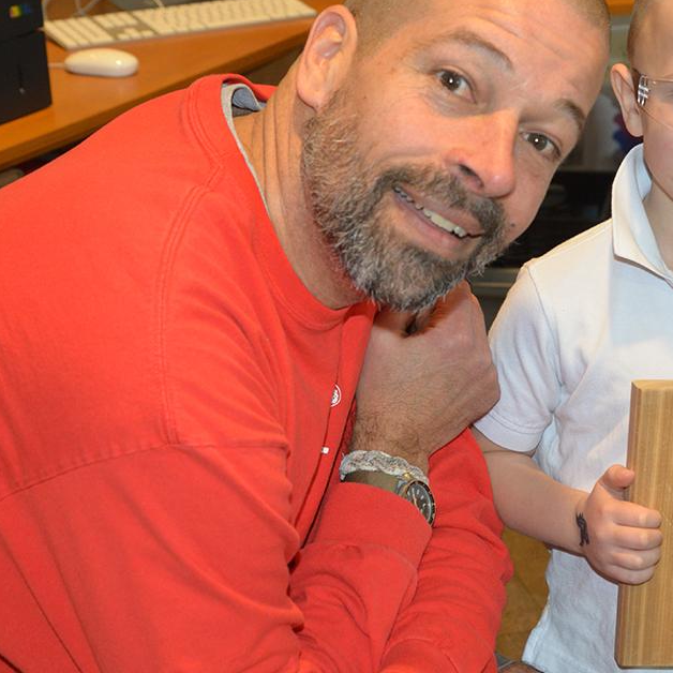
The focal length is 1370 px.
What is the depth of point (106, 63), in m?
2.381
